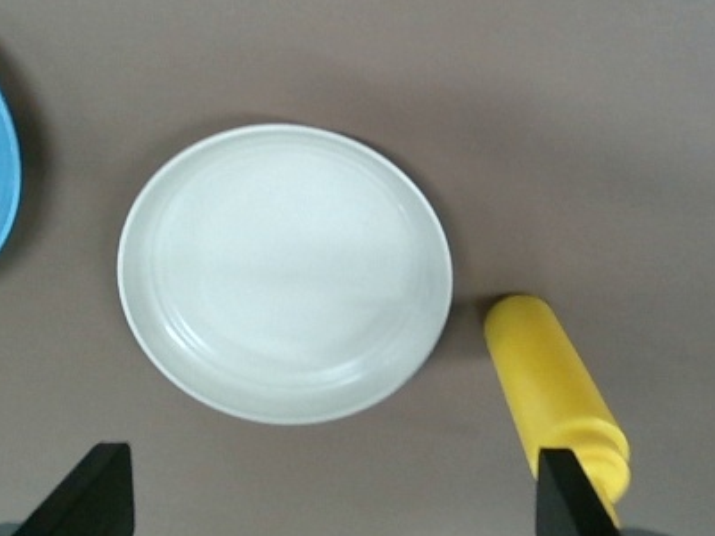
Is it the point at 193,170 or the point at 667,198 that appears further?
the point at 667,198

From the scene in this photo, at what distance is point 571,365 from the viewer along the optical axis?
37.5cm

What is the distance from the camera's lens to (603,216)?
1.396 ft

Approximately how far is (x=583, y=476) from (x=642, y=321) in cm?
35.4

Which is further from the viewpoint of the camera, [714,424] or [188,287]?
[714,424]

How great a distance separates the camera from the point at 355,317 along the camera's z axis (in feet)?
1.474

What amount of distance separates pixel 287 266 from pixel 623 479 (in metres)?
0.224

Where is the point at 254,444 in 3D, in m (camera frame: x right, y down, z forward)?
(-0.072, 0.123, 0.498)

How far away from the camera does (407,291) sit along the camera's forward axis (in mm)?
440

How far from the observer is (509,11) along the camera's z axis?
373 mm

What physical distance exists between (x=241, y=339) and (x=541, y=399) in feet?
0.647

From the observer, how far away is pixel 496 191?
419 millimetres

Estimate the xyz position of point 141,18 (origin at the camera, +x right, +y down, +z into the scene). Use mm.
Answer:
(-119, -138, 375)

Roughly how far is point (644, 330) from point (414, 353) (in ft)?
0.516

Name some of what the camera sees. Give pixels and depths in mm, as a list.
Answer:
- yellow squeeze bottle [560,397]: 351 mm

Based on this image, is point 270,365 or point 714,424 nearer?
point 270,365

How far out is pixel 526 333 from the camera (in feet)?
1.341

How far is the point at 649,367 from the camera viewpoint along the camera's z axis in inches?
18.57
